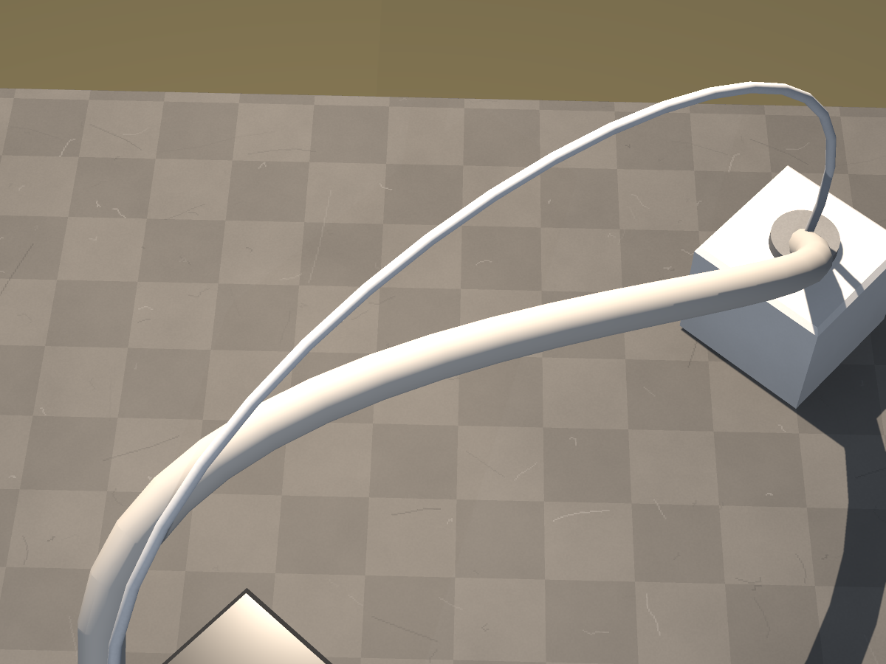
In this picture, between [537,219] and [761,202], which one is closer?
[761,202]

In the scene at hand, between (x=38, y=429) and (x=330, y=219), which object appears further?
(x=330, y=219)

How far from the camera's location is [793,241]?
2.247 feet

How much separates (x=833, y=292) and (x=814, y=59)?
4.546 ft

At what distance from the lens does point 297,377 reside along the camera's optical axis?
0.723 m

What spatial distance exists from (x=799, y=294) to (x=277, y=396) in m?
0.265

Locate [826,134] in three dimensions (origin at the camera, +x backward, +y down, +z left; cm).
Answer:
(-62.1, -6.6, -12.9)

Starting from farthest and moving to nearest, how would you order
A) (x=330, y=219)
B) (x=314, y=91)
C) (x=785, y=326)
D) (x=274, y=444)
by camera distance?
(x=314, y=91)
(x=330, y=219)
(x=785, y=326)
(x=274, y=444)

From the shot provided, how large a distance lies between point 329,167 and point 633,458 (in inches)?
7.37

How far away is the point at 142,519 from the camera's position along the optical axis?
478mm

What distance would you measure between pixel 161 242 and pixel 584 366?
182mm

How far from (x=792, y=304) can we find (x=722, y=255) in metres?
0.033

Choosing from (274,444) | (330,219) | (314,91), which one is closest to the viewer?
(274,444)

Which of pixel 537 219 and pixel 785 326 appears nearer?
pixel 785 326

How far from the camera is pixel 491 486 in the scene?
0.696 m

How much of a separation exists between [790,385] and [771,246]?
0.180 ft

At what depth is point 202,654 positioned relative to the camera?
21.21 inches

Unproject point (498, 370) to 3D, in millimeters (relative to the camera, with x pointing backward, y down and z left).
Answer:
(-726, 15, -22)

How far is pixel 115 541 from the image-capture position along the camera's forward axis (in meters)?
0.480

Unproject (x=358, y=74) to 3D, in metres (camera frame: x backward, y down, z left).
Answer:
(-1.997, -0.278, 0.091)

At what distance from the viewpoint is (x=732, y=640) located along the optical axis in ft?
2.165

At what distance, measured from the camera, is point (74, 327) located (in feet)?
2.415

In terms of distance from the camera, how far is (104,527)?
68.4cm
